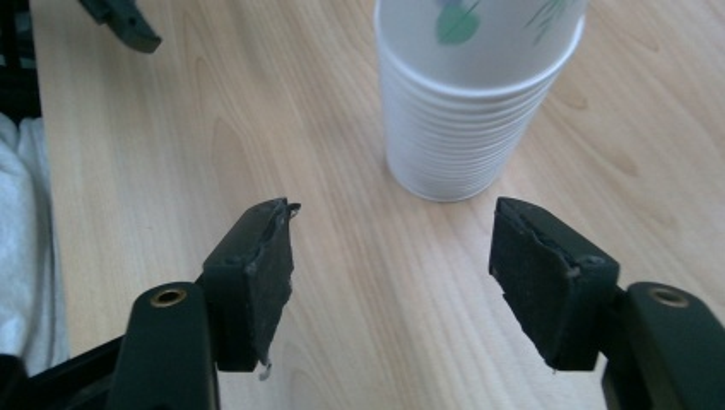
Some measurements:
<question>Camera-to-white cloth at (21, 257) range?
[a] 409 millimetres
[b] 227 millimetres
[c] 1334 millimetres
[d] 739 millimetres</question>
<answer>[b] 227 millimetres</answer>
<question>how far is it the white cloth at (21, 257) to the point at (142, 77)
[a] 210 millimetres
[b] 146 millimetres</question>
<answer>[b] 146 millimetres</answer>
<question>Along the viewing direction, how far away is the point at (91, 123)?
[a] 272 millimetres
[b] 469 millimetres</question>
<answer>[a] 272 millimetres</answer>
